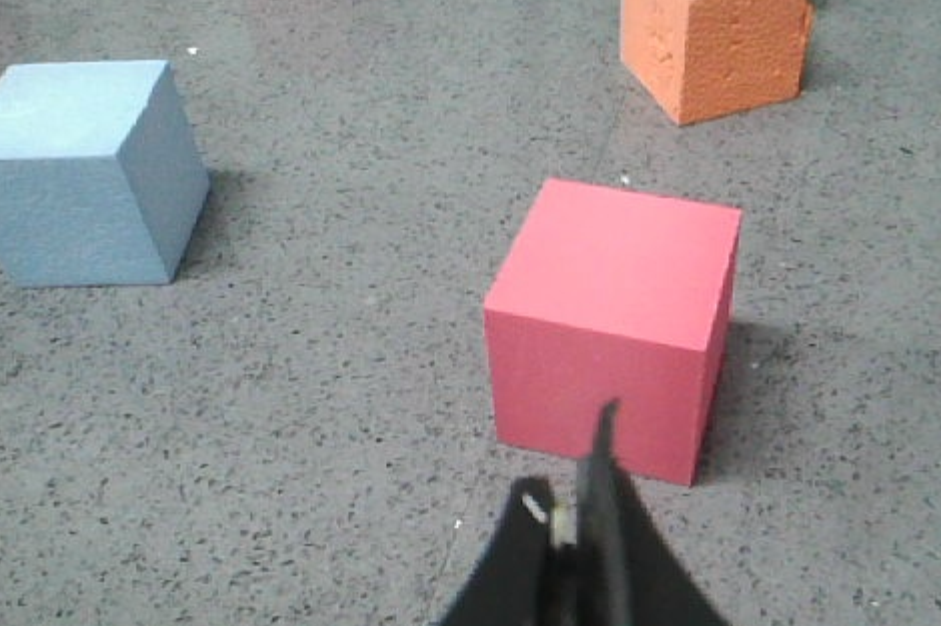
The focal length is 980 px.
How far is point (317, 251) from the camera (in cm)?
37.7
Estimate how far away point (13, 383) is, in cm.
33.2
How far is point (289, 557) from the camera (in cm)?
28.0
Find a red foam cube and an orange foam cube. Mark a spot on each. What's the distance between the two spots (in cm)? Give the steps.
Red foam cube: pixel (607, 303), depth ~ 26.6 cm
Orange foam cube: pixel (717, 15), depth ~ 39.9 cm
Gap in the image plane ~ 12.5 cm
Depth gap = 39.9 - 26.6 = 13.3 cm
Straight-line distance = sqrt(gap in the image plane**2 + depth gap**2) = sqrt(12.5**2 + 13.3**2) = 18.3 cm
